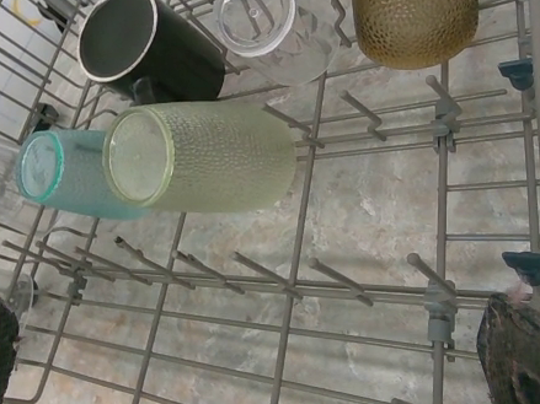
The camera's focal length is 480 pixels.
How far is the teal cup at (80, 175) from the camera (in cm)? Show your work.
Actual span ≈ 6.4 cm
Edges: (79, 214), (83, 131)
Span in pixels = √((83 - 79)² + (214 - 131)²) = 83 px
Depth = focal length · actual span / span in pixels = 480 · 6.4 / 83 = 37.0 cm
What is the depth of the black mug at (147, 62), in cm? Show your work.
Actual span ≈ 7.6 cm
Edges: (123, 95), (181, 16)
Span in pixels = √((181 - 123)² + (95 - 16)²) = 98 px
Depth = focal length · actual span / span in pixels = 480 · 7.6 / 98 = 37.2 cm
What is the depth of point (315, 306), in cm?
31.8
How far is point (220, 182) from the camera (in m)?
0.288
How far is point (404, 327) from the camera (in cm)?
28.0
